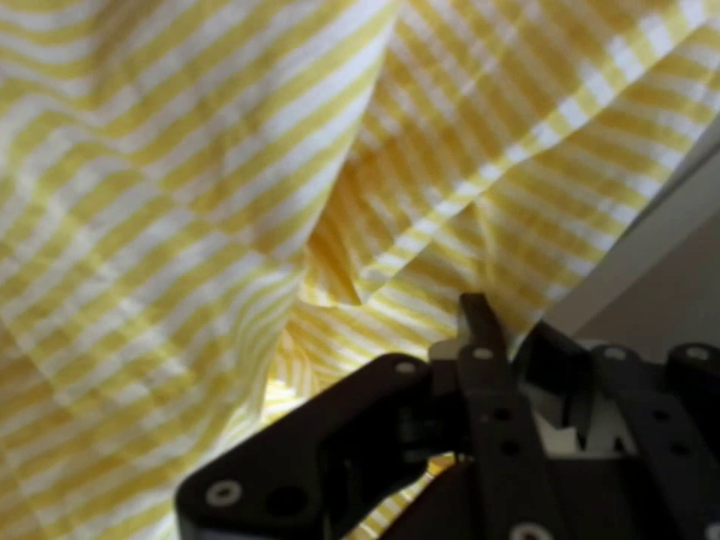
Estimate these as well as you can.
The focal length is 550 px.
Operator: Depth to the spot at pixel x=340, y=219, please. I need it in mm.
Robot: Roughly 152 mm.
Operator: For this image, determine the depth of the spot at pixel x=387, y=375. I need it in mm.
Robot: Its depth is about 116 mm.
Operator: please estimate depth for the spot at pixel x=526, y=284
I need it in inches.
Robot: Roughly 5.5 in from the viewpoint.
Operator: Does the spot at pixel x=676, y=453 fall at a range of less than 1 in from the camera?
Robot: no
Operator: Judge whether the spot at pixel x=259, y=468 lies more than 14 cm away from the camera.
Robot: no
